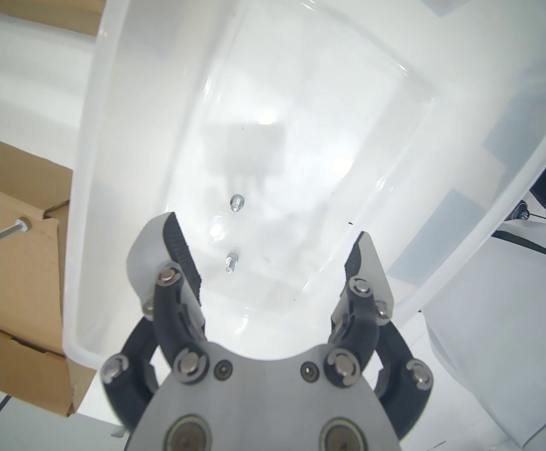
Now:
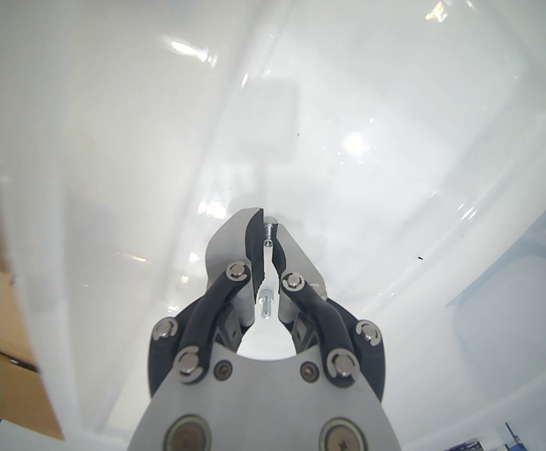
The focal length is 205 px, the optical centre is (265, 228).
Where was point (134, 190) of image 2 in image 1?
[131, 171]
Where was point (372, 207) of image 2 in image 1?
[303, 181]
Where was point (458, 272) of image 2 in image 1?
[388, 237]
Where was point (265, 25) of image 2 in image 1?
[215, 60]
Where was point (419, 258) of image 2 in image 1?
[350, 223]
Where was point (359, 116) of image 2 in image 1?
[282, 115]
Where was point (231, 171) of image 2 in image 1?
[199, 155]
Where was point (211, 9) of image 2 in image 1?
[181, 51]
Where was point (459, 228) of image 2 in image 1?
[377, 198]
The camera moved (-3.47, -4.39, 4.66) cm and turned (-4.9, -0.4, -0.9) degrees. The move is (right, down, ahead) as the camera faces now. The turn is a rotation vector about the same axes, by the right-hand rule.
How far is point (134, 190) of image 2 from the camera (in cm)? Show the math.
Match in image 1: (131, 171)
Lens distortion: small
Without the rotation = (131, 171) rotated by (4.9, 0.4, 0.9) degrees = (130, 150)
Parallax in y = 150 − 190 = -40 px
Pixels from centre = 150 − 228 = -78 px
Depth = (focal length × move down − pixels from centre × move ahead) / parallax = (205 × (-4.39) − (-78) × 4.66) / (-40) = (-899.95 − (-363.48)) / (-40) = -536.47 / (-40) = 13.4 cm
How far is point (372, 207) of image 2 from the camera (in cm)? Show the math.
Match in image 1: (303, 181)
Lens distortion: small
Without the rotation = (303, 181) rotated by (4.9, 0.4, 0.9) degrees = (306, 163)
Parallax in x = 306 − 372 = -66 px
Pixels from centre = 306 − 265 = 41 px
Depth = (focal length × move right − pixels from centre × move ahead) / parallax = (205 × (-3.47) − 41 × 4.66) / (-66) = (-711.35 − 191.06) / (-66) = -902.41 / (-66) = 13.7 cm
